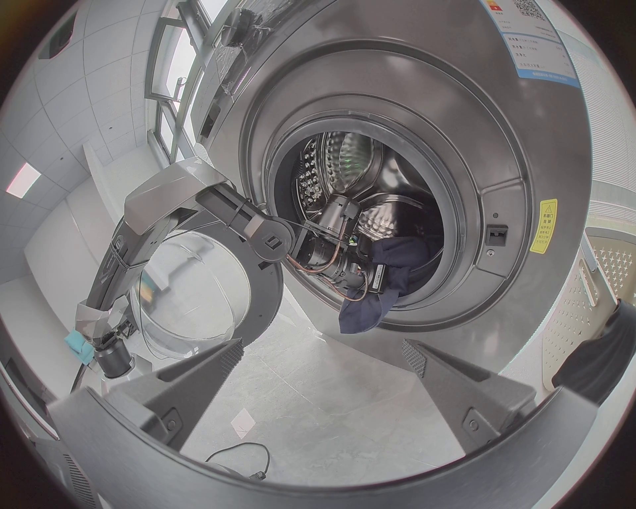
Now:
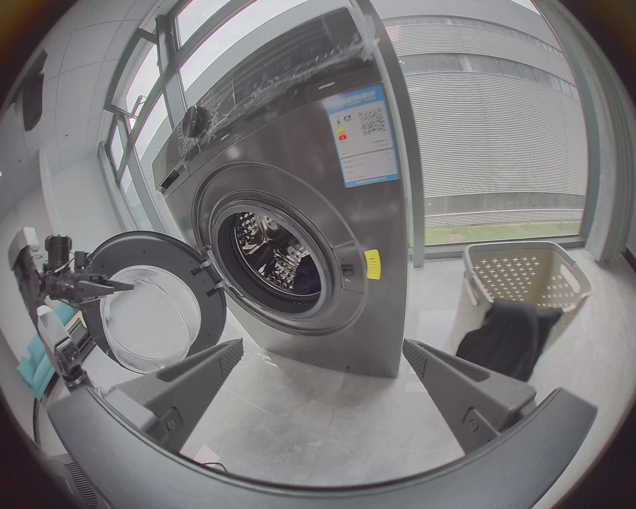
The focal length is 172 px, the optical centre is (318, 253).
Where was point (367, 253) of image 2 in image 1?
[543, 203]
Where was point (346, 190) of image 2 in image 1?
[519, 81]
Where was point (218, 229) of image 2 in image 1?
[274, 176]
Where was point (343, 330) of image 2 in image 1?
[446, 329]
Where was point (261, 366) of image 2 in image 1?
[316, 351]
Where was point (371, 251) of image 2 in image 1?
[550, 201]
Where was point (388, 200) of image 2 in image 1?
moved
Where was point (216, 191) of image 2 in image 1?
[272, 114]
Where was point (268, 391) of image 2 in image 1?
[321, 383]
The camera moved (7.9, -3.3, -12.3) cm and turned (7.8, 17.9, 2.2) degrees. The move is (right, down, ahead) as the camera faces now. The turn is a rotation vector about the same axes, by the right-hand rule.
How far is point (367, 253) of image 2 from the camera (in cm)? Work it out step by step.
Same point in image 1: (543, 203)
Lens distortion: too large to triangulate
Estimated depth ≈ 25.2 cm
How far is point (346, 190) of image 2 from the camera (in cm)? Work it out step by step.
Same point in image 1: (519, 81)
Lens distortion: too large to triangulate
Estimated depth ≈ 21.3 cm
